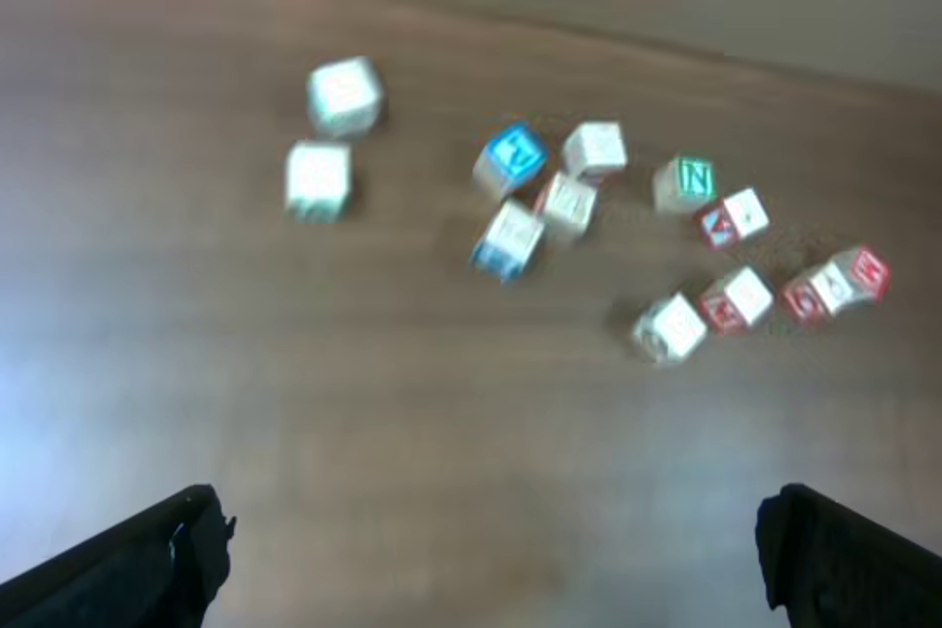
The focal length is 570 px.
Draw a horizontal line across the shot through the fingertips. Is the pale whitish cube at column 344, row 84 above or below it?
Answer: above
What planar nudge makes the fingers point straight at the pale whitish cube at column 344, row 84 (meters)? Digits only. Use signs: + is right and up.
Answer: [-0.094, 0.048]
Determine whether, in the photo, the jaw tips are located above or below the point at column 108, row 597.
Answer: above
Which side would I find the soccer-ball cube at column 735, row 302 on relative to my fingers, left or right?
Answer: right
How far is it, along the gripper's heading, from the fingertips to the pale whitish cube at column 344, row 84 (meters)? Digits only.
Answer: 0.291
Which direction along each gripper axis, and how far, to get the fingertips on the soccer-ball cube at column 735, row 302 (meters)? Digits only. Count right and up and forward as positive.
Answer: [0.157, -0.088, 0.277]
